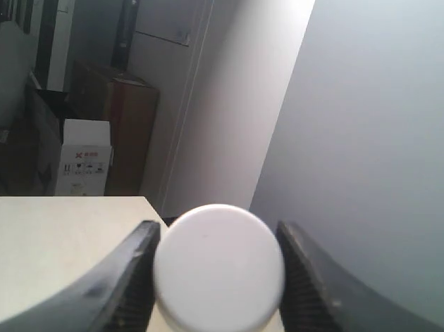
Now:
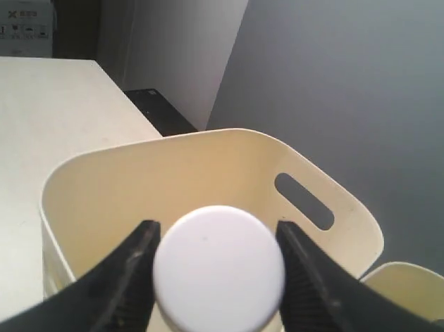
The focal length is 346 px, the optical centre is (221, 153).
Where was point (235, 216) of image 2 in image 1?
moved
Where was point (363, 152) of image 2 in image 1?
[378, 281]
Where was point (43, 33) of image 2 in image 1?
[100, 169]
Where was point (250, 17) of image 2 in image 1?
[270, 159]
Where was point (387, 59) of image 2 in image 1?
[385, 197]
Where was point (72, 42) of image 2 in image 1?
[122, 175]
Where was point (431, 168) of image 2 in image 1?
[439, 297]
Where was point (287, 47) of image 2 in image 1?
[302, 184]
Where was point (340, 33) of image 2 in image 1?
[344, 175]
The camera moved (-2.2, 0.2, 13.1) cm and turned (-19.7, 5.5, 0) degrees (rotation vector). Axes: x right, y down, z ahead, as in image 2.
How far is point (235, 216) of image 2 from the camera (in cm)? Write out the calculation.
Match in image 1: it moved, so can't triangulate
Depth: about 9.6 cm
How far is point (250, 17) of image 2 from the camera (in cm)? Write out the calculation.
Match in image 1: (270, 159)
Lens distortion: small
With the camera's turn undone = (270, 159) rotated by (19.7, -5.5, 0) degrees = (238, 36)
Shift in y = 36 - 17 = 19 px
Pixels from centre = 36 - 153 = -117 px
Depth = (focal length * move down - pixels from centre * move ahead) / shift = (346 * 0.2 - (-117) * 13.1) / 19 = (69.2 - (-1532.7)) / 19 = 1601.9 / 19 = 84.3 cm
